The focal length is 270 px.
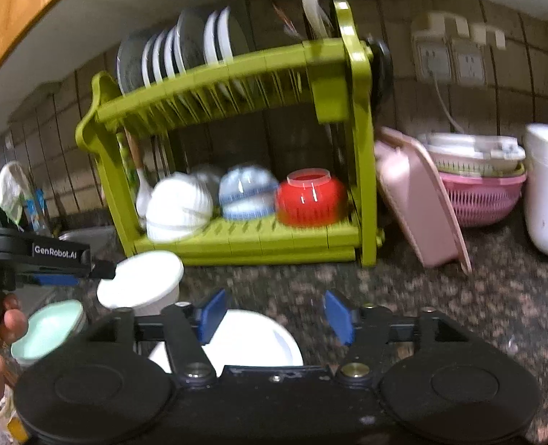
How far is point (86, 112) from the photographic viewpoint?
0.651 metres

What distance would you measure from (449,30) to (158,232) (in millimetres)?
648

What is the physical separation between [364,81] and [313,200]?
0.595 feet

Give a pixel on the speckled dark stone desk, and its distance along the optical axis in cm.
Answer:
(452, 297), 26.8 cm

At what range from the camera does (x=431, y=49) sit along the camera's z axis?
0.434 meters

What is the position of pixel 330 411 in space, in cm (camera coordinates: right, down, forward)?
(1.1, 3.8, 4.3)

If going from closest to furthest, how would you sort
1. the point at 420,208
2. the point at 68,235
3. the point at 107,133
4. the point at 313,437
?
the point at 313,437 → the point at 420,208 → the point at 107,133 → the point at 68,235

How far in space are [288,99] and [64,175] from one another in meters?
0.878

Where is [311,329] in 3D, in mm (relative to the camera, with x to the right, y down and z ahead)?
(40, 117, 277)

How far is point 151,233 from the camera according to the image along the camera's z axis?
42.8 cm

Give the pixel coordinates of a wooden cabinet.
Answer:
(7, 22)

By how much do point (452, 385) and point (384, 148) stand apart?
0.376 metres

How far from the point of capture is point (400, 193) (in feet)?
0.956

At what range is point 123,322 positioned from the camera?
72mm

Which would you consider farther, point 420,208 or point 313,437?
point 420,208

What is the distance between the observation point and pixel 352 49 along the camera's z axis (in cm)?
23.6

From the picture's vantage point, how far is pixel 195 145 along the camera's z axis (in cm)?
64.0

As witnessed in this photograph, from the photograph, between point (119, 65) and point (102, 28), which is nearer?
point (119, 65)

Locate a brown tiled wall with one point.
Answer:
(516, 109)

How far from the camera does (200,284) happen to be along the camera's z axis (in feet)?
1.285
